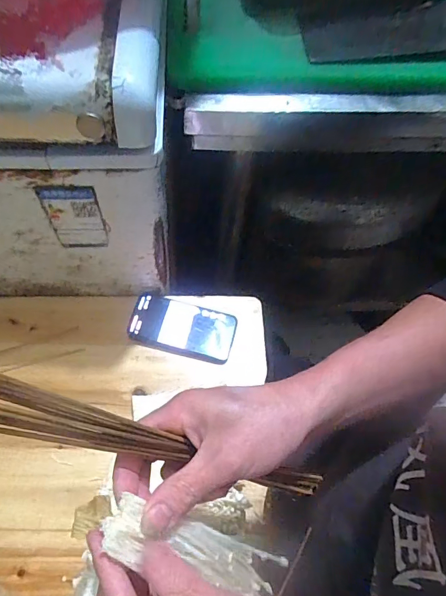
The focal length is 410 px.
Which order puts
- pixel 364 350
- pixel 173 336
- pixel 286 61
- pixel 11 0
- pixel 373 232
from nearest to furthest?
pixel 364 350 < pixel 11 0 < pixel 286 61 < pixel 173 336 < pixel 373 232

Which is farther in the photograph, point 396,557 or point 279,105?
point 279,105

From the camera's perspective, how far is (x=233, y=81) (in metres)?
0.499

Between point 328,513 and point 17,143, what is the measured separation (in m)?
0.458

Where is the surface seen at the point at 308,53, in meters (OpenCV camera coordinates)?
(0.091, -0.269, 0.490)

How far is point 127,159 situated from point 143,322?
0.907 feet

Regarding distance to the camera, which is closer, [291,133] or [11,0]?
[11,0]

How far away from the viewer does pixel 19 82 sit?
0.347 metres

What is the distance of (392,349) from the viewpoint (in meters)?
0.330

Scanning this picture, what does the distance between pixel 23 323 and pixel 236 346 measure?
33.6cm

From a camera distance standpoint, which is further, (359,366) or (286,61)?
(286,61)

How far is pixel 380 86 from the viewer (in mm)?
503

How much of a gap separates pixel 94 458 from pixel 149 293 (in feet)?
0.849

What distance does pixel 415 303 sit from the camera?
1.222 ft

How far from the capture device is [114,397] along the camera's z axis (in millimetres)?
572

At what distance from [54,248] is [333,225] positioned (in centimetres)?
47.6

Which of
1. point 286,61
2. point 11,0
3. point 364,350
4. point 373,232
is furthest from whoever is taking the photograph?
point 373,232

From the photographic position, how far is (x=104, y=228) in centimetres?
50.8

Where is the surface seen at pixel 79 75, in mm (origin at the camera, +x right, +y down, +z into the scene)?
(-124, -187, 352)

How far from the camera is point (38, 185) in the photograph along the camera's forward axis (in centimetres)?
43.6

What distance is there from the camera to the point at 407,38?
504mm

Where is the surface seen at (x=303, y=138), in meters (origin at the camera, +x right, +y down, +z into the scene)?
(0.096, -0.195, 0.538)

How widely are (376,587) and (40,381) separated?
477mm
